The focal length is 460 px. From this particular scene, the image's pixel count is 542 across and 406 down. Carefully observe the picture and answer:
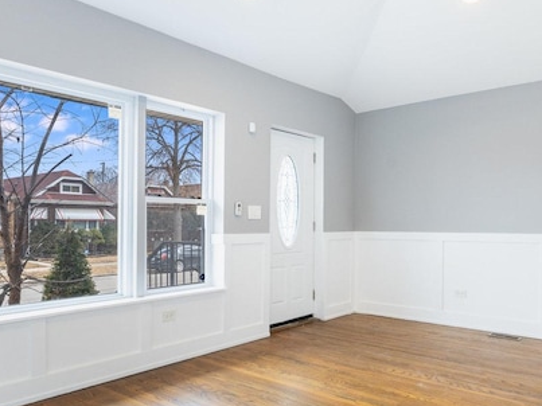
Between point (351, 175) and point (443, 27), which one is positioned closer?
point (443, 27)

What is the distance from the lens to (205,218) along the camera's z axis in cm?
436

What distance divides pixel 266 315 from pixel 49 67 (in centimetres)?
295

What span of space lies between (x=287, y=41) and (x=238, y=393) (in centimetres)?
312

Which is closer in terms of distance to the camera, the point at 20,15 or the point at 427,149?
the point at 20,15

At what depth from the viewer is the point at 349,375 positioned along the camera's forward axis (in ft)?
11.3

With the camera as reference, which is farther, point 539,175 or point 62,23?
point 539,175

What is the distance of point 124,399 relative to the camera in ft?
9.83

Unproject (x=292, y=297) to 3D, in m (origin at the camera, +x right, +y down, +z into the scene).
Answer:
(0.26, 1.12, 5.28)

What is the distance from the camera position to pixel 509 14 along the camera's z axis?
4034mm

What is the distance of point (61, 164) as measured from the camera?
344cm

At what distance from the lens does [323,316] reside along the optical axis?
5.49m

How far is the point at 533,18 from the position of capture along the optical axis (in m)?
4.01

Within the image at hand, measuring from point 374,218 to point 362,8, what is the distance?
2577mm

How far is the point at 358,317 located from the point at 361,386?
2.43 meters

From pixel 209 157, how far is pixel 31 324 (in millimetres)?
2113

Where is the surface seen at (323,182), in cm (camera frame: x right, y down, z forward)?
(65, -24, 559)

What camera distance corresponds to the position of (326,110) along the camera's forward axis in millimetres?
5631

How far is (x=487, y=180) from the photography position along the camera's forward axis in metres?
5.01

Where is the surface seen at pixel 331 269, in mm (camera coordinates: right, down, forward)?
(761, 837, 5633)

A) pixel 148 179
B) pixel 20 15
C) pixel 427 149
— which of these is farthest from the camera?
pixel 427 149

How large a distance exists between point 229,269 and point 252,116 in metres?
1.53

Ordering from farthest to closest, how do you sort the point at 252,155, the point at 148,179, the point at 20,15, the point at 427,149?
the point at 427,149, the point at 252,155, the point at 148,179, the point at 20,15
